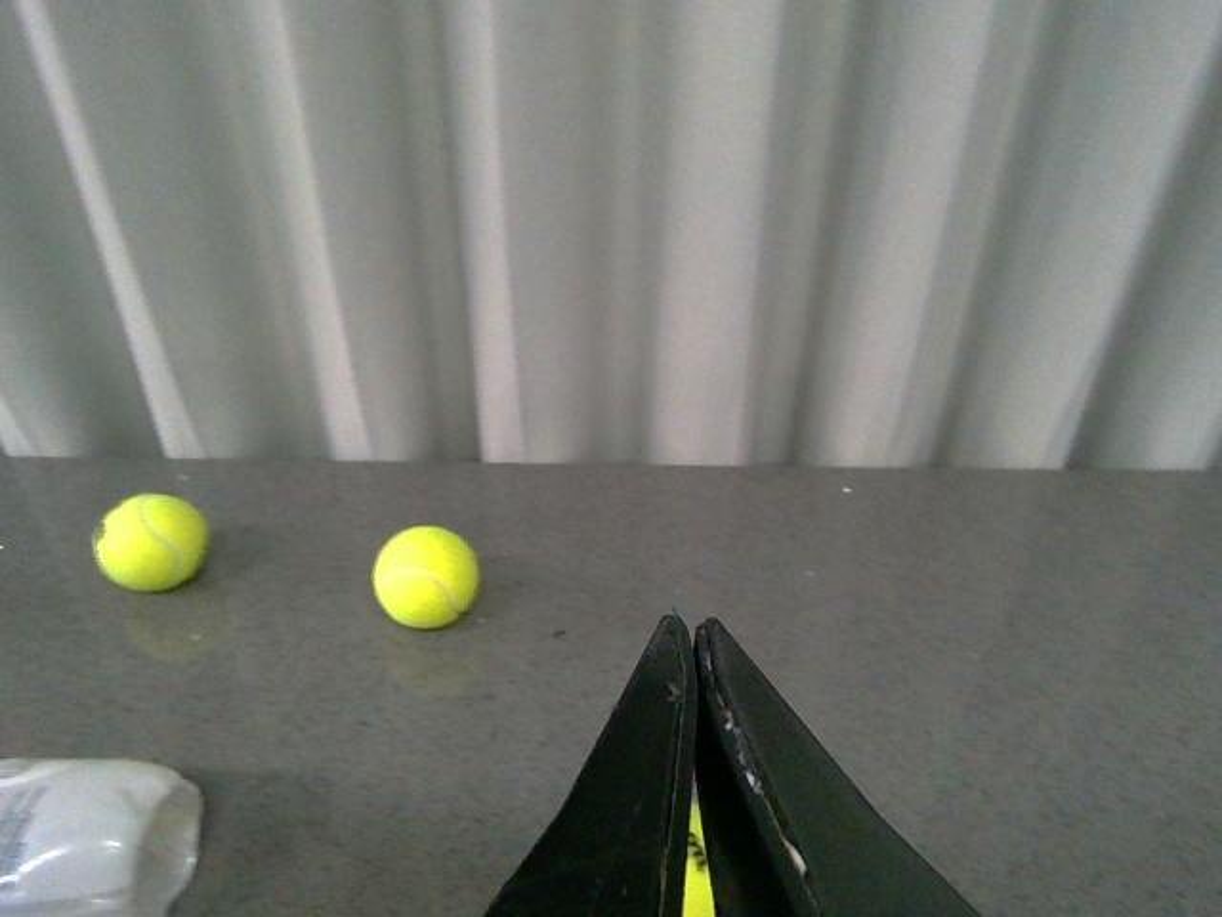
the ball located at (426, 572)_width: 0.067m
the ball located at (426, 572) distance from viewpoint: 0.483m
